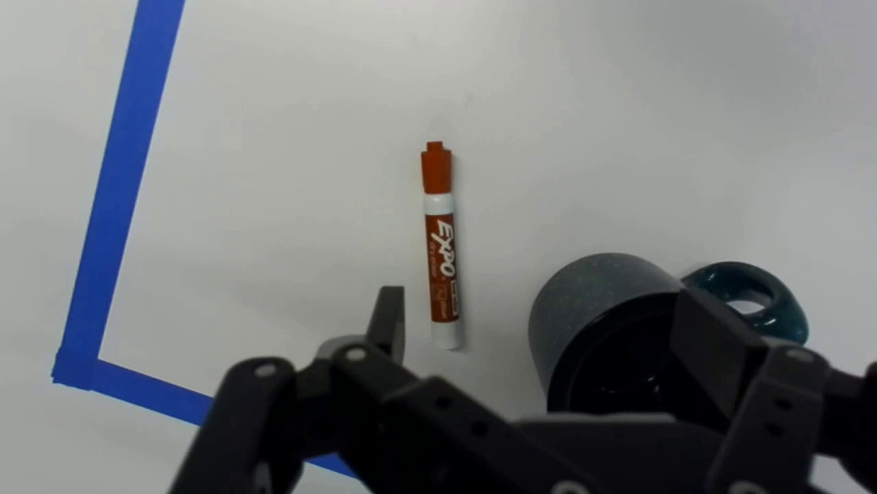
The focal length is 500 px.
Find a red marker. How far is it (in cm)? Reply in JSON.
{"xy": [436, 155], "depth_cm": 27.8}
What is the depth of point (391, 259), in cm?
30.2
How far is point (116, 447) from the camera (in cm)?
34.3
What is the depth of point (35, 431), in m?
0.34
